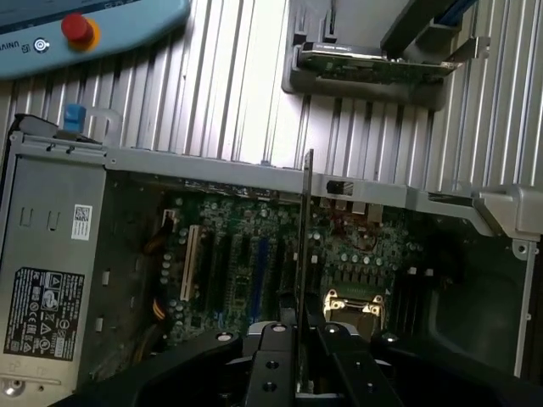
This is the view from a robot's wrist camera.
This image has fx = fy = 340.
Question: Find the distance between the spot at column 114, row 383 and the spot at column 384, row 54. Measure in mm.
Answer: 361 millimetres

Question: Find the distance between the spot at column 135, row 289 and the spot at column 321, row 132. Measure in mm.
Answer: 279 millimetres

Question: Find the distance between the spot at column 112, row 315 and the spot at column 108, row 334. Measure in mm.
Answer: 16 millimetres

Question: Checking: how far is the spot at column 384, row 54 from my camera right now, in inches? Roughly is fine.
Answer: 13 inches

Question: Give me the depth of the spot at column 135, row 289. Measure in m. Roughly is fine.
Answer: 0.34 metres

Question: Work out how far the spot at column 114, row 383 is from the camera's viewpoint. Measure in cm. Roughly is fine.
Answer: 8 centimetres

